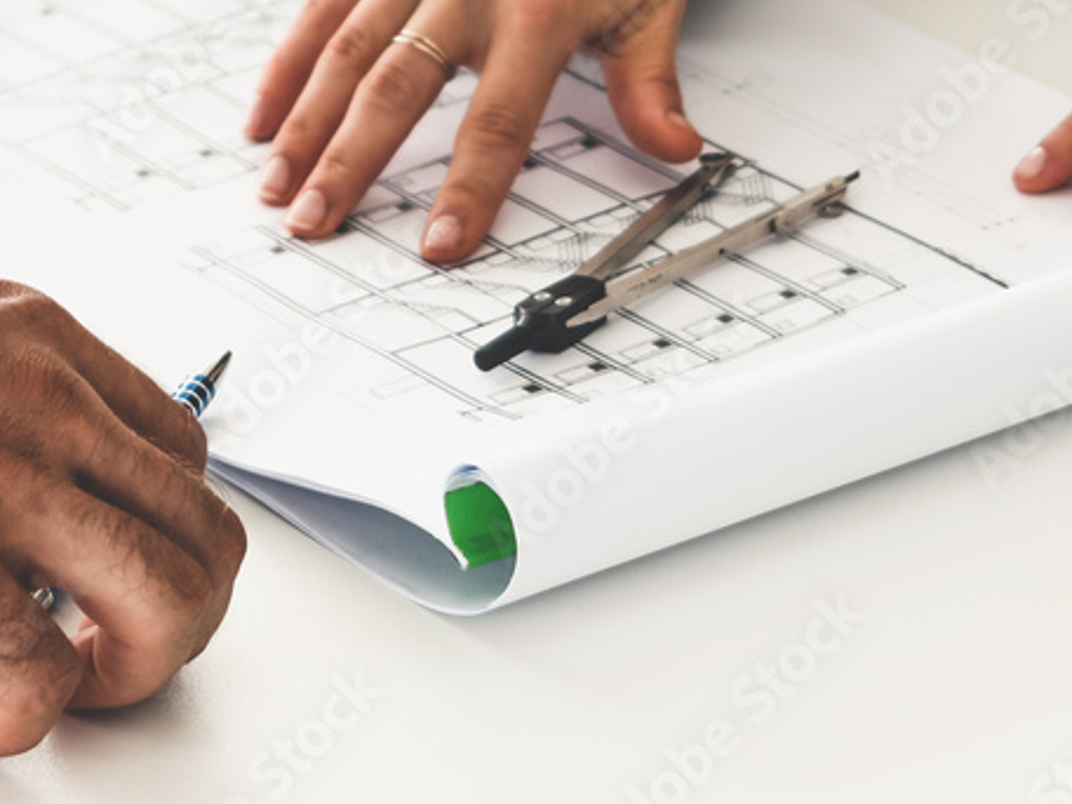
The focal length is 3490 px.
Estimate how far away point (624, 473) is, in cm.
93.8
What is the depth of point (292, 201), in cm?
110.3
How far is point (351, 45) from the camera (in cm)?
115.1
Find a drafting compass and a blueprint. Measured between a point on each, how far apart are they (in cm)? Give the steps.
Drafting compass: pixel (614, 292), depth ~ 103.5 cm
Blueprint: pixel (372, 342), depth ~ 102.8 cm
Gap in the image plane ~ 7.3 cm
Depth gap = 103.5 - 102.8 = 0.7 cm
Straight-line distance = sqrt(gap in the image plane**2 + depth gap**2) = sqrt(7.3**2 + 0.7**2) = 7.3 cm
